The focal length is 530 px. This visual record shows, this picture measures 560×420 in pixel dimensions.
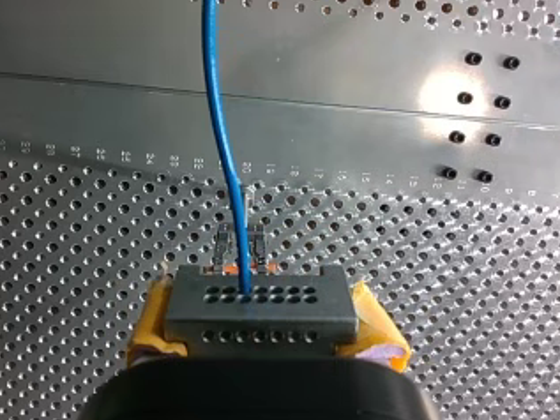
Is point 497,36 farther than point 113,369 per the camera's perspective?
No

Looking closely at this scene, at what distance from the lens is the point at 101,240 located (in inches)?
17.67

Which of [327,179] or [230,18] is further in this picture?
[327,179]

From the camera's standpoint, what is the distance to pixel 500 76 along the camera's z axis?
43.1cm

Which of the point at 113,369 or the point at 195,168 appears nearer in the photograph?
the point at 195,168

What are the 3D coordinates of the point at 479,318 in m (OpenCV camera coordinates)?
(0.180, 0.099, 0.491)

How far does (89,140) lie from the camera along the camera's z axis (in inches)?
16.74

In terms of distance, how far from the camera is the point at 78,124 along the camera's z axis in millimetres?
421

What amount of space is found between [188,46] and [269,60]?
0.208 feet

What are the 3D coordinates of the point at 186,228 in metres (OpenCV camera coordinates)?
(-0.080, 0.016, 0.451)

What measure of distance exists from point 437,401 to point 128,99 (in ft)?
1.291

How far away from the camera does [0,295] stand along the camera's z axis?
0.457 metres

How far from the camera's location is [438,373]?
505mm

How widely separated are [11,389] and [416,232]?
0.397m

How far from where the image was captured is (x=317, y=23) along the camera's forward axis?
1.351 feet

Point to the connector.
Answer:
(262,304)

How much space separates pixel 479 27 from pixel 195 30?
8.54 inches

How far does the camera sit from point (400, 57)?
0.422 m
